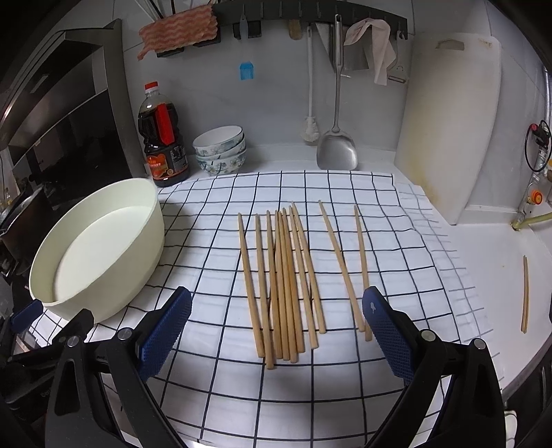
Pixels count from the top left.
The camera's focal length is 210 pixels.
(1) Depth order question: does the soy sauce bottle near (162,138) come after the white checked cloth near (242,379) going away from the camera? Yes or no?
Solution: yes
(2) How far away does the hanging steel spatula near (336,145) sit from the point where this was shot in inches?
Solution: about 16.4 inches
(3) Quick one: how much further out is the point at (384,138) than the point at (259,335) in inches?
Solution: about 10.9 inches
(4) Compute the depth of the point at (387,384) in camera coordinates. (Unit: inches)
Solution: about 5.8 inches
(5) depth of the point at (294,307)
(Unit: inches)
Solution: about 8.8 inches
